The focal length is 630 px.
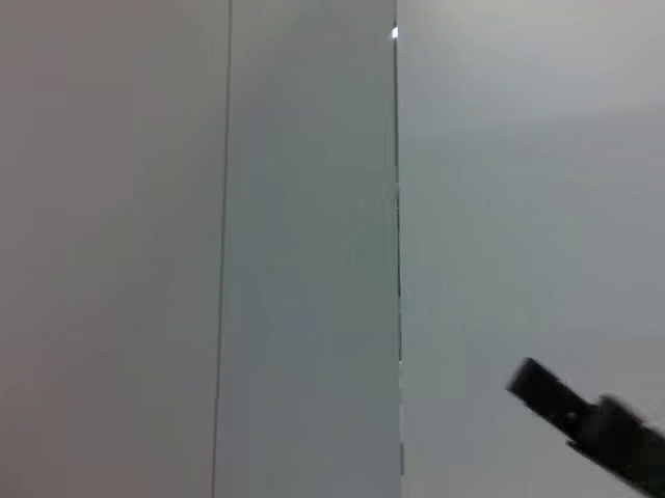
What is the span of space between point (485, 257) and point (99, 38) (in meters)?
0.571

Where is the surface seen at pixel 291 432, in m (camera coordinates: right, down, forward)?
(-0.038, 0.202, 0.708)

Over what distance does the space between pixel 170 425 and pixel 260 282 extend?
181 millimetres

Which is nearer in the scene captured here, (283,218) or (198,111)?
(198,111)

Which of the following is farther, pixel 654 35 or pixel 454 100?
pixel 454 100

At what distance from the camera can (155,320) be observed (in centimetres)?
56.2

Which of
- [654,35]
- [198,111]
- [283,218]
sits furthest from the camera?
[654,35]

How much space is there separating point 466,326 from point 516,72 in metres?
0.364

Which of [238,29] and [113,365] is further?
[238,29]

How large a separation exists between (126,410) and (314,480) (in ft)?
0.949

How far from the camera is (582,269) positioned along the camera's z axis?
821 millimetres

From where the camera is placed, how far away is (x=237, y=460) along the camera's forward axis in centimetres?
63.5

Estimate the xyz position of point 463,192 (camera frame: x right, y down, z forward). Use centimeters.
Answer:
(19.8, -8.5, 90.9)

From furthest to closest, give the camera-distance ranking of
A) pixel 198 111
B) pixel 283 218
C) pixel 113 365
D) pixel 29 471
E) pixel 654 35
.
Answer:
pixel 654 35 → pixel 283 218 → pixel 198 111 → pixel 113 365 → pixel 29 471

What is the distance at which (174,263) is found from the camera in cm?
58.4

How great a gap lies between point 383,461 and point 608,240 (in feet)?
1.362

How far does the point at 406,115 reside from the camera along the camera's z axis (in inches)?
38.08

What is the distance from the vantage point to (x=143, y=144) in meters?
0.566

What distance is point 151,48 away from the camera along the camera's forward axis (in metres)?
0.581

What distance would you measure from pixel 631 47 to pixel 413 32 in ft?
1.020

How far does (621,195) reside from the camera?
810 millimetres

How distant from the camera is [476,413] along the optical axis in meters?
0.862

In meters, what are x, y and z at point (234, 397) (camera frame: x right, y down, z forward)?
(-0.092, 0.147, 0.638)
